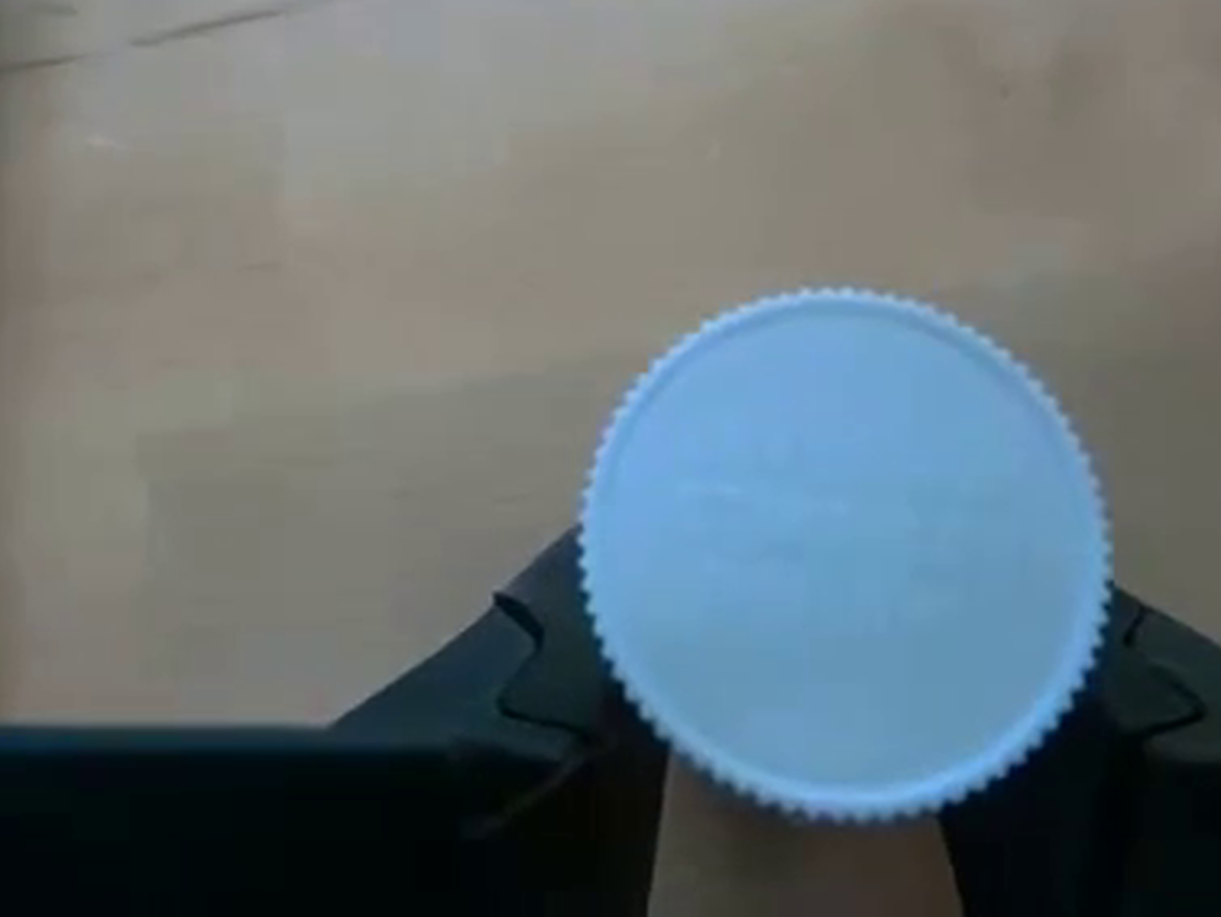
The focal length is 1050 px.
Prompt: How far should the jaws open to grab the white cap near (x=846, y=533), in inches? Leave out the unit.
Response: 1.2

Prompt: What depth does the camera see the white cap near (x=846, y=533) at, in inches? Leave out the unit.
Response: 2.3

